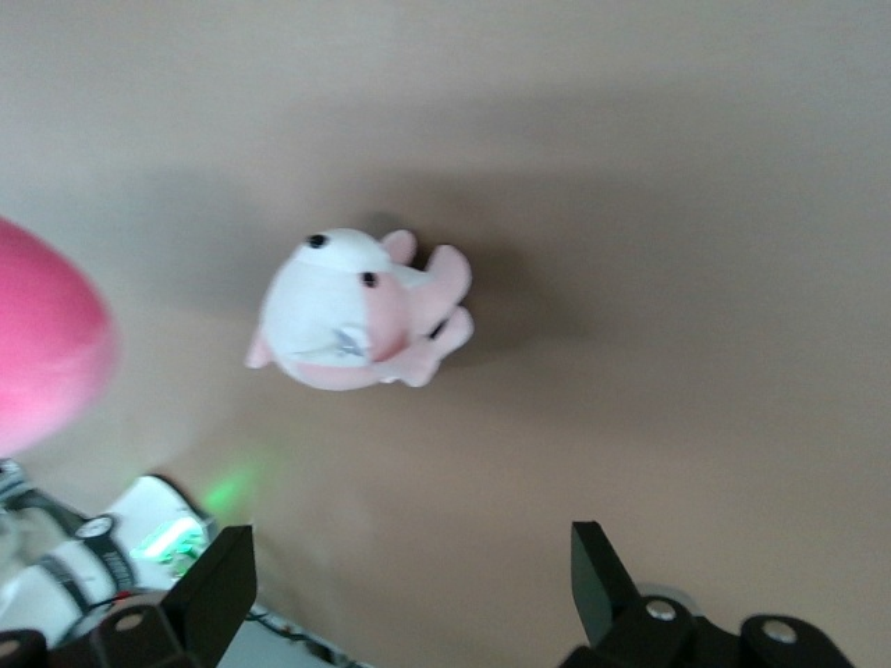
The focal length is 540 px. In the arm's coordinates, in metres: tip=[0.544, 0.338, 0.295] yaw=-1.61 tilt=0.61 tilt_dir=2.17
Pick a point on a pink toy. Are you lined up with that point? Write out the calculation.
Pink toy: at (49, 350)
Spot straight below the gripper: (626, 256)
Error right in the picture ~ -0.182 m
Error up in the picture ~ 0.020 m (measured in the arm's xy plane; from this camera angle, the point appears below the landing spot)
Picture right, in the arm's axes = (cos(yaw), sin(yaw)) = (cos(-1.61), sin(-1.61)) = (-0.039, -0.999)
Picture up, in the arm's axes = (-sin(yaw), cos(yaw)) = (0.999, -0.039)
Move = error right * picture right + error up * picture up = -0.182 * (-0.039, -0.999) + 0.020 * (0.999, -0.039) = (0.027, 0.181) m
New position = tip + move = (0.544, 0.338) + (0.027, 0.181) = (0.571, 0.519) m
Length of the move = sqrt(0.027**2 + 0.181**2) = 0.183 m
Lined up (within 0.02 m)? 0.183 >= 0.02, so no
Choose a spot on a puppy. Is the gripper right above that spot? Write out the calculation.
Puppy: at (358, 316)
Spot straight below the gripper: (626, 256)
Error right in the picture ~ -0.135 m
Error up in the picture ~ -0.017 m
Picture right, in the arm's axes = (cos(yaw), sin(yaw)) = (cos(-1.61), sin(-1.61)) = (-0.039, -0.999)
Picture up, in the arm's axes = (-sin(yaw), cos(yaw)) = (0.999, -0.039)
Move = error right * picture right + error up * picture up = -0.135 * (-0.039, -0.999) + (-0.017) * (0.999, -0.039) = (-0.012, 0.136) m
New position = tip + move = (0.544, 0.338) + (-0.012, 0.136) = (0.532, 0.474) m
Length of the move = sqrt((-0.012)**2 + 0.136**2) = 0.137 m
Lined up (within 0.02 m)? 0.137 >= 0.02, so no
